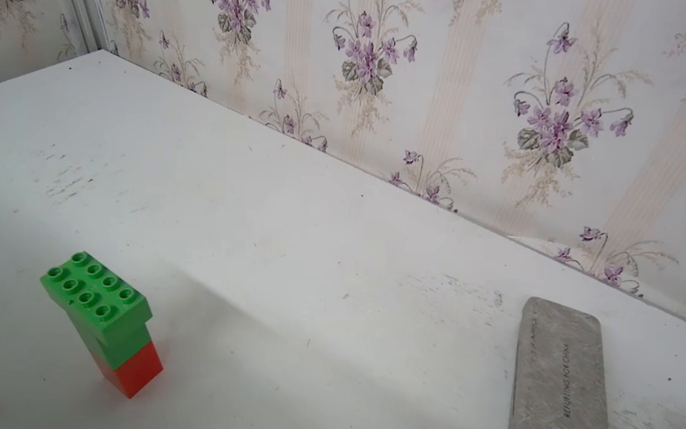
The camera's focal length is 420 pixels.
The distance between the lens and the grey rectangular block at (558, 400) is 0.30 m.
The distance between the lens and the green brick at (97, 292) is 0.27 m.
The distance between the lens and the spot at (208, 151) is 0.58 m.
